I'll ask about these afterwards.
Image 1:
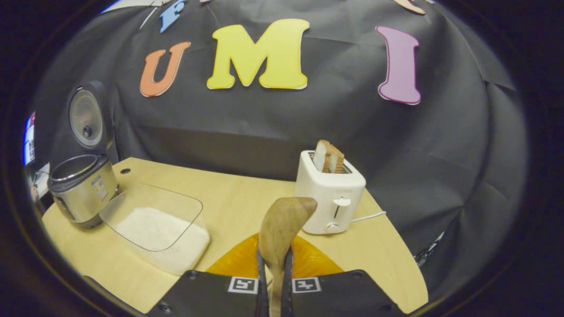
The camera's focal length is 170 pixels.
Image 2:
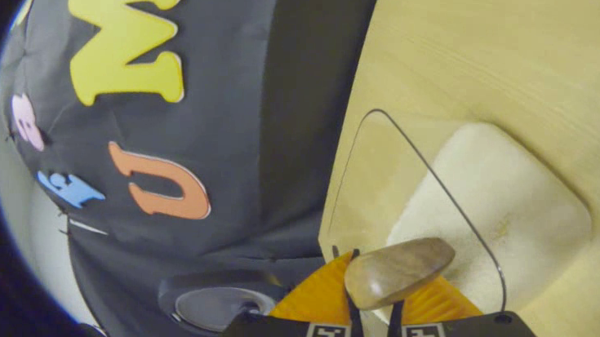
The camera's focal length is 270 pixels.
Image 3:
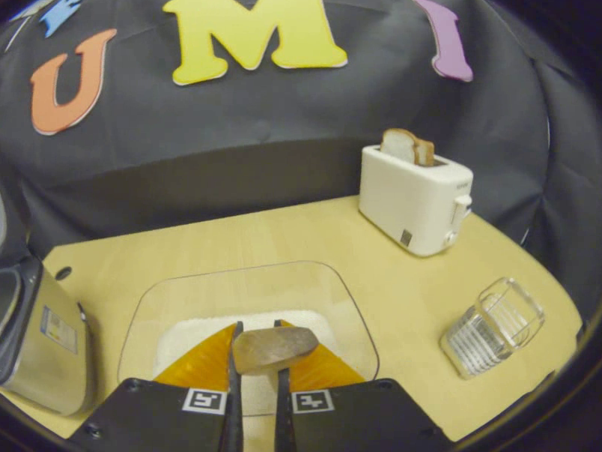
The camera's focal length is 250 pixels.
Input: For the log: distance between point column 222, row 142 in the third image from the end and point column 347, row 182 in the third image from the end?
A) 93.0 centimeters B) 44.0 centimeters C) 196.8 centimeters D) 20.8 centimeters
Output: B
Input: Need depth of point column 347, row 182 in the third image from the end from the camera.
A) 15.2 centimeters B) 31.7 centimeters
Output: B
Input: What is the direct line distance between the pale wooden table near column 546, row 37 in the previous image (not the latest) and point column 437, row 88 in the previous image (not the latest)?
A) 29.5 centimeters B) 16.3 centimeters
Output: B
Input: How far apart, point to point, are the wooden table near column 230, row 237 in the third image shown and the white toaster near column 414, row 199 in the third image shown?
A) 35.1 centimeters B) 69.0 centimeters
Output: A
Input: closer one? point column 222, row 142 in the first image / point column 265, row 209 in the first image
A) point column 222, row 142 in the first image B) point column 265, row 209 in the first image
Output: B
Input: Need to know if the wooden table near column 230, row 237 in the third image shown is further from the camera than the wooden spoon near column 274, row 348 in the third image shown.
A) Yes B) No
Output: A
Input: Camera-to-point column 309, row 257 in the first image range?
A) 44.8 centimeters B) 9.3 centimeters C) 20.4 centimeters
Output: B
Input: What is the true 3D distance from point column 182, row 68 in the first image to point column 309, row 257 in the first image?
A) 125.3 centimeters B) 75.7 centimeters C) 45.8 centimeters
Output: B
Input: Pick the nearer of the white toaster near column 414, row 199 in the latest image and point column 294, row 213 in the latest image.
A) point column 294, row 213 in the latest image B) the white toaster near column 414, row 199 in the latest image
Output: B
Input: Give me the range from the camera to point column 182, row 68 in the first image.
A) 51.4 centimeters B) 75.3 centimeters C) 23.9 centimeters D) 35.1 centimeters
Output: A
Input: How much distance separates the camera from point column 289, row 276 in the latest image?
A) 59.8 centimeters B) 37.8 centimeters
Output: B
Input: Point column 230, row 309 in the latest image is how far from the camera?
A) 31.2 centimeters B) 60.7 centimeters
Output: A
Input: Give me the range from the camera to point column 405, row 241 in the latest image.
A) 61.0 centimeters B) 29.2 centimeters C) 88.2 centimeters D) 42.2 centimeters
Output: D
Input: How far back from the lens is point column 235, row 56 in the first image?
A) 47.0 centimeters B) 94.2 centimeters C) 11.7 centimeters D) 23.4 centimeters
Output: A
